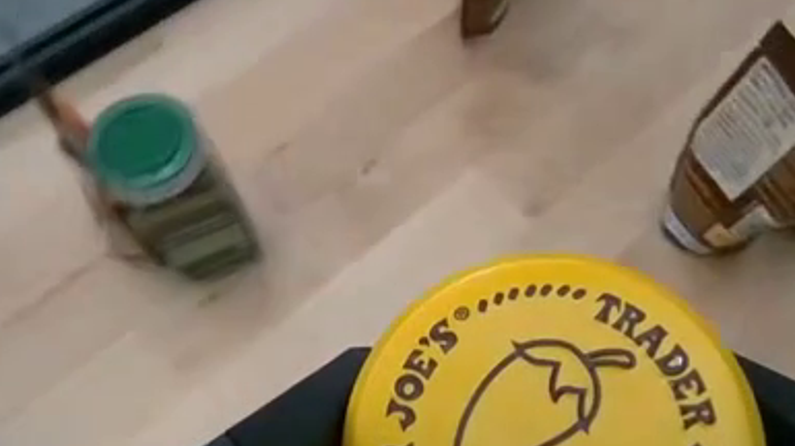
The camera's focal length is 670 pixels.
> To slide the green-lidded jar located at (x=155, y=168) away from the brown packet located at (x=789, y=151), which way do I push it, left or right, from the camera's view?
Left
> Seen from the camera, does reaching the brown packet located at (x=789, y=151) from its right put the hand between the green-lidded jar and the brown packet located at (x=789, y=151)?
No
